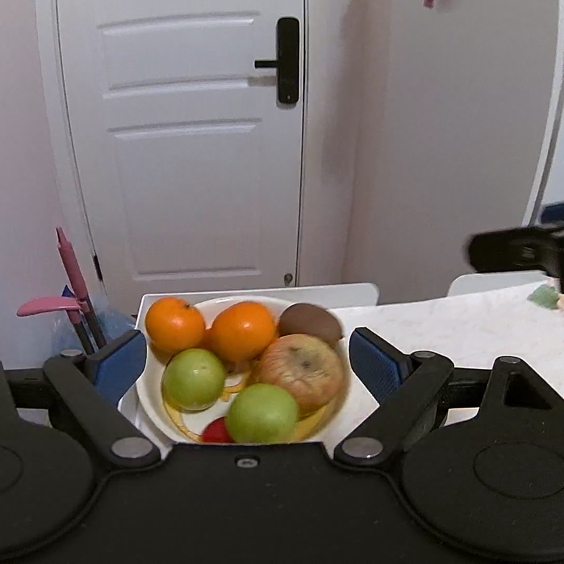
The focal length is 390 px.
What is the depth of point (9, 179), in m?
0.892
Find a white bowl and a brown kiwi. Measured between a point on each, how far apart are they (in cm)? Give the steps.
White bowl: pixel (154, 413), depth: about 29.5 cm
Brown kiwi: pixel (310, 322), depth: about 36.5 cm
Offset across the image: about 15.1 cm
Depth offset = 36.5 - 29.5 = 7.0 cm
Distance = sqrt(offset across the image^2 + depth offset^2) = sqrt(15.1^2 + 7.0^2) = 16.6 cm
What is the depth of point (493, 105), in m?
0.550
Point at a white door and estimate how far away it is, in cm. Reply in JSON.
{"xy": [180, 93], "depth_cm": 114.3}
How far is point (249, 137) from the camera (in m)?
1.234
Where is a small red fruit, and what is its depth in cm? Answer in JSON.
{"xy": [215, 432], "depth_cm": 28.9}
